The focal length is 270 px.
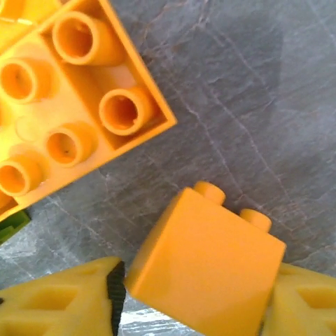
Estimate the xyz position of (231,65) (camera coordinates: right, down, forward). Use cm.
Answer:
(1.7, -2.7, 7.0)

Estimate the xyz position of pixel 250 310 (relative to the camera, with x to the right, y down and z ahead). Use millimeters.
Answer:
(21, 36, 68)

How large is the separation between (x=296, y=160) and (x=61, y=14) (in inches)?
2.64

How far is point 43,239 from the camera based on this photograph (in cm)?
10.1

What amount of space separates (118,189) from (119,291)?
3.3 cm

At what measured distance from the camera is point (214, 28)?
0.068m

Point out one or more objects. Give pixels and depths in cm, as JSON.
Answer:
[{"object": "small orange lego", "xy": [204, 266], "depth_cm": 6.9}, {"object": "large orange lego", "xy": [51, 105], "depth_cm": 6.2}]

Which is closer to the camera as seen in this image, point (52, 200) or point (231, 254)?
point (231, 254)

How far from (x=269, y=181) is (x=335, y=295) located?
33mm

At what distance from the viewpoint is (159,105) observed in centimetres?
6.4

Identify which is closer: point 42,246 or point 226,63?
point 226,63

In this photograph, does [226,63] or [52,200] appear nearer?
[226,63]

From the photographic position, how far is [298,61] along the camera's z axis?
0.220 feet

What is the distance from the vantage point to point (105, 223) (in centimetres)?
9.4

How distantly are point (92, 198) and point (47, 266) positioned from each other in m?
0.037

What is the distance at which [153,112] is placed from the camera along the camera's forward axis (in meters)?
0.062

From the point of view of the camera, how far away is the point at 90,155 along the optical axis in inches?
2.56

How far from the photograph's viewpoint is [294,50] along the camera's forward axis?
6.6 centimetres
